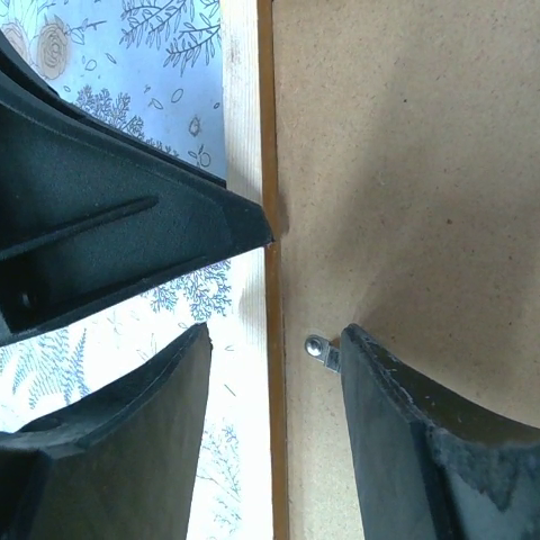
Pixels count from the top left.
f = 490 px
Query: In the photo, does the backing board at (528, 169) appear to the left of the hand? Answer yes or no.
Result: No
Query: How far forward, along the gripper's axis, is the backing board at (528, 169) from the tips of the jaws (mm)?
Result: The backing board at (528, 169) is 19 mm ahead.
